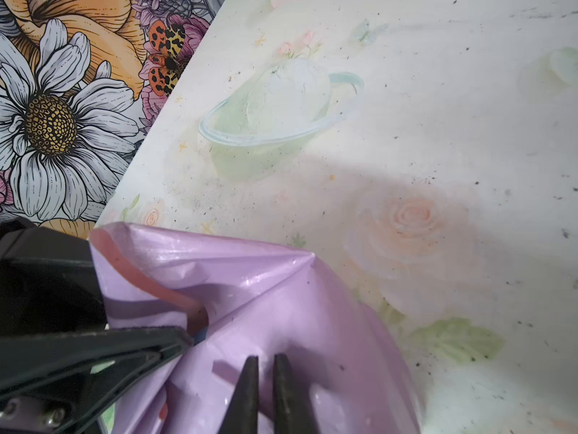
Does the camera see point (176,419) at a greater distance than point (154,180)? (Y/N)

N

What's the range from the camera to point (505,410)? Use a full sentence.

As far as I can tell, point (505,410) is 0.158 metres from the camera.

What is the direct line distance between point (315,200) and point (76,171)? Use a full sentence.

The 3D distance between point (315,200) and point (76,171) comes to 0.530 metres.

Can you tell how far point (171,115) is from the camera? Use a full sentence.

Point (171,115) lies at roughly 0.489 metres from the camera.

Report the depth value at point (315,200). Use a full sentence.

Measured from the camera, point (315,200) is 0.270 metres away.

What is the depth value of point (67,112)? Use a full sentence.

The camera sees point (67,112) at a depth of 0.444 metres.

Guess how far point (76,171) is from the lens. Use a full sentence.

Seen from the camera, point (76,171) lies at a depth of 0.478 metres.

